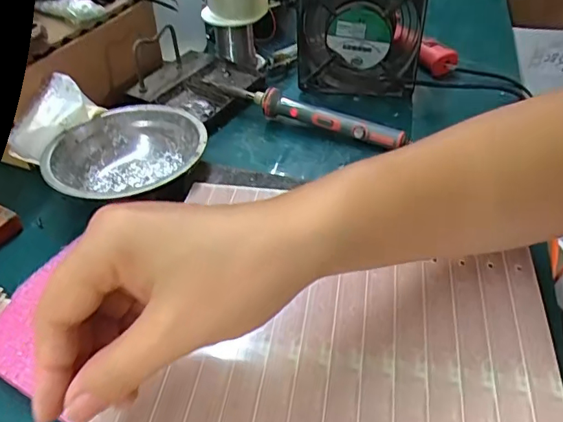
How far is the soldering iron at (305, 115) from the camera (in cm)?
48.3
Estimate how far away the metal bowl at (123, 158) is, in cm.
42.8
